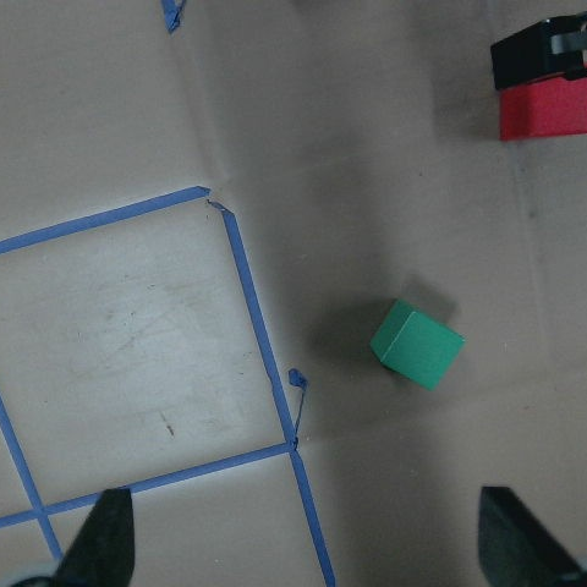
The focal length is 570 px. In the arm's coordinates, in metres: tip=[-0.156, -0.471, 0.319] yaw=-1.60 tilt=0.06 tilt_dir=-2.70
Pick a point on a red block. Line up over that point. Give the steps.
Red block: pixel (554, 107)
Spot straight below the gripper: (273, 300)
Gap right in the image ≈ 0.202 m
Gap up in the image ≈ 0.146 m
Image right, in the arm's axes = (cos(yaw), sin(yaw)) = (cos(-1.60), sin(-1.60)) = (-0.029, -1.000)
Image up, in the arm's axes = (-sin(yaw), cos(yaw)) = (1.000, -0.029)
Move = gap right × image right + gap up × image up = 0.202 × (-0.029, -1.000) + 0.146 × (1.000, -0.029) = (0.140, -0.206) m
Target = tip + move = (-0.156, -0.471) + (0.140, -0.206) = (-0.016, -0.677) m
Distance to move = √(0.140² + (-0.206)²) = 0.249 m
Lined up already (within 0.02 m)? 0.249 ≥ 0.02, so no
